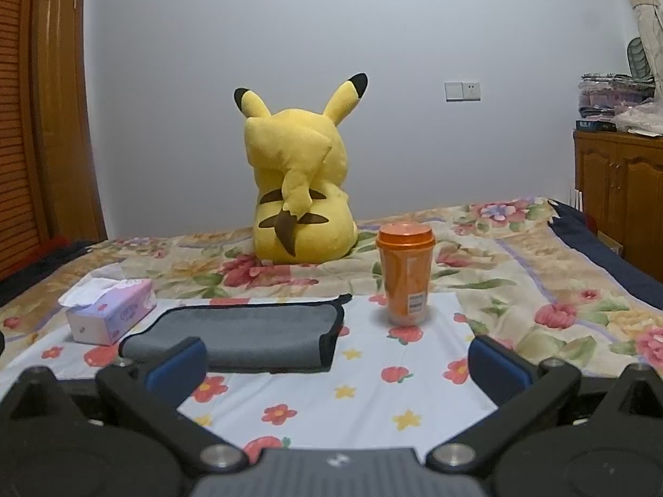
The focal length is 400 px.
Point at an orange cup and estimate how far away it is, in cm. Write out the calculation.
Location: (405, 244)
Edges: (406, 221), (406, 324)
Apparent span = 324 - 221 = 103 px
Physical span ≈ 14.3 cm
Depth = focal length × physical span / apparent span = 400 × 14.3 / 103 = 55.5 cm
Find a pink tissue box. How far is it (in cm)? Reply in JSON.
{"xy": [104, 321], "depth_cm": 51.5}
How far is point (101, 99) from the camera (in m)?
1.79
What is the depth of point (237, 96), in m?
1.00
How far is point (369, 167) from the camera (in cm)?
183.1
